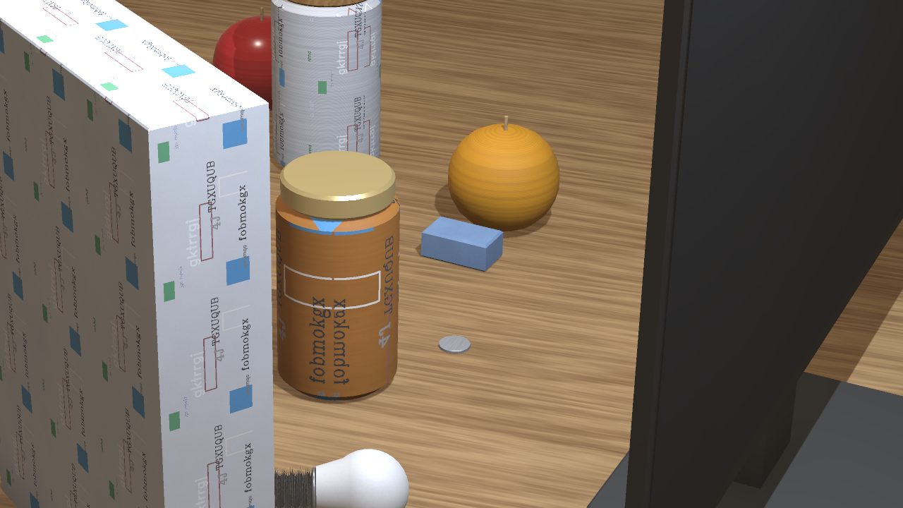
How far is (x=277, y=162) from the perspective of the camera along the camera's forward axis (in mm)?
1520

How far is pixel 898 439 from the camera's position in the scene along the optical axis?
118.1 centimetres

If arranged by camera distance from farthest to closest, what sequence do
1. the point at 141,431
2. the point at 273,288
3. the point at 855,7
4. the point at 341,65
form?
the point at 341,65 > the point at 273,288 > the point at 855,7 > the point at 141,431

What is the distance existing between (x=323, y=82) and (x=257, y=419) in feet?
1.79

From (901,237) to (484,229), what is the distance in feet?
0.97

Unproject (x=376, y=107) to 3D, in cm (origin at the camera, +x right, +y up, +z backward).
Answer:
(-5.5, 10.6, -149.3)

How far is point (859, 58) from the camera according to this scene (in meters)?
1.07

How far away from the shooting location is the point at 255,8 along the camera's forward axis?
5.928 ft

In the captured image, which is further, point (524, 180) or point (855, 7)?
point (524, 180)

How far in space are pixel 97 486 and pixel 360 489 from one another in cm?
14.7

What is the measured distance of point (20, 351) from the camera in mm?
1047

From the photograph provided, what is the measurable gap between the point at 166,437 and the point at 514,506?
0.27 m

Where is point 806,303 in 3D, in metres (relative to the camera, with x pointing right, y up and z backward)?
(0.188, -0.026, -1.088)

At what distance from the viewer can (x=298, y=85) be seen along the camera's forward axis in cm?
146.2

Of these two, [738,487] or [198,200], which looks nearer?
[198,200]

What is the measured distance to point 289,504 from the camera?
1.09m

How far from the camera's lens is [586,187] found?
1497mm
